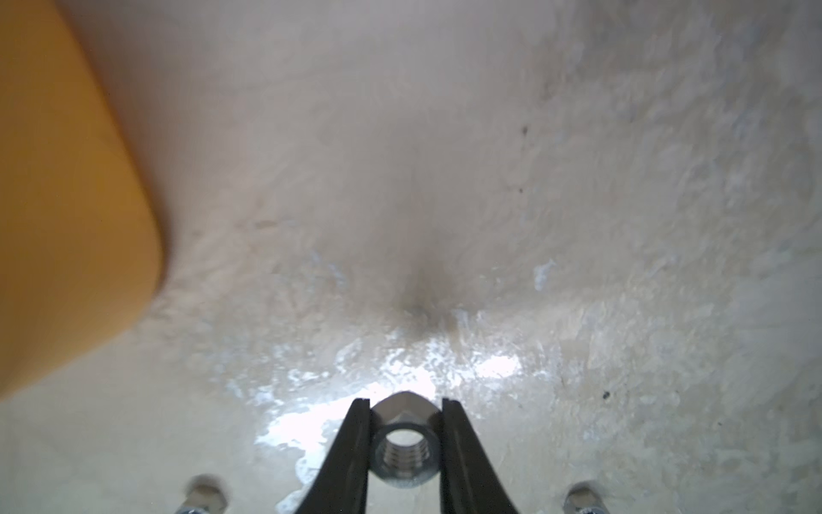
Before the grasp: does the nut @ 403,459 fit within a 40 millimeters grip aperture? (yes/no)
Yes
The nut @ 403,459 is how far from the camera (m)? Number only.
0.083
